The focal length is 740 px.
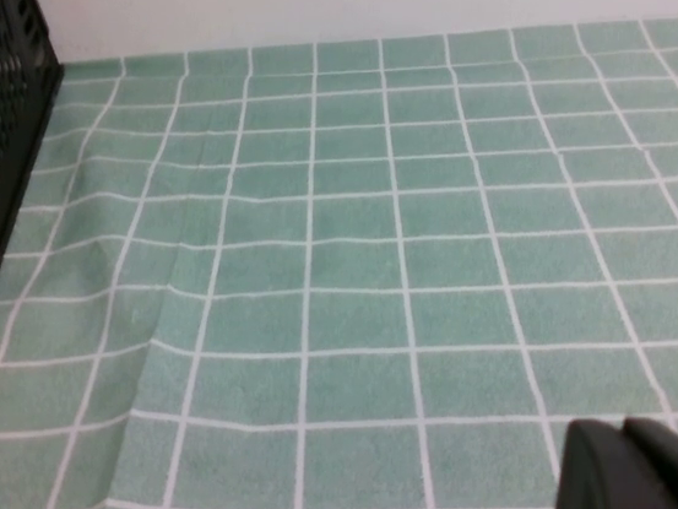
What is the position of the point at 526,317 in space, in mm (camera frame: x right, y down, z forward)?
(84, 28, 334)

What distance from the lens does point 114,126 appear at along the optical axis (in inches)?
18.29

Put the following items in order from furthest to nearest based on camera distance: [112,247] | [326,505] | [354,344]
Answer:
[112,247], [354,344], [326,505]

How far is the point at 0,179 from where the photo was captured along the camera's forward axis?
1.271 feet

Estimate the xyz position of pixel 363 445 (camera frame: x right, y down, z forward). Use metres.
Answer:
(0.009, 0.073, 0.283)

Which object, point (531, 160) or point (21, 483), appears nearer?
point (21, 483)

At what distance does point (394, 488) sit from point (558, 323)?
113 millimetres

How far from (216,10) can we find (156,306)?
0.850 feet

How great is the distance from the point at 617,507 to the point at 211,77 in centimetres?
46.5

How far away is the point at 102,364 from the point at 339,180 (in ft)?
0.55

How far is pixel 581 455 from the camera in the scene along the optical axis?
0.10 m

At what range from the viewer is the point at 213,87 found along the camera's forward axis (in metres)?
0.50

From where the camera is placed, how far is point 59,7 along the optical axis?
1.655 feet

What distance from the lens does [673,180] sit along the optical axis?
0.41 meters

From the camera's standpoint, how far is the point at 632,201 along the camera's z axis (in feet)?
1.30

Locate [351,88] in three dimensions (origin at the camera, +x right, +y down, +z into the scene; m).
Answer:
(0.008, -0.110, 0.493)

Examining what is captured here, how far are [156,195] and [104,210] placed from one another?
29mm

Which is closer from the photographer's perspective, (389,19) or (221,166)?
(221,166)

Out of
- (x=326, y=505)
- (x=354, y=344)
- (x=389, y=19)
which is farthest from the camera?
(x=389, y=19)

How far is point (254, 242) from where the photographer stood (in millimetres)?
377

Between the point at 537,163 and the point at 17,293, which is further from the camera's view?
the point at 537,163

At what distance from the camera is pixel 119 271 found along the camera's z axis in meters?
0.36

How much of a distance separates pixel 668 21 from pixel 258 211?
347 mm
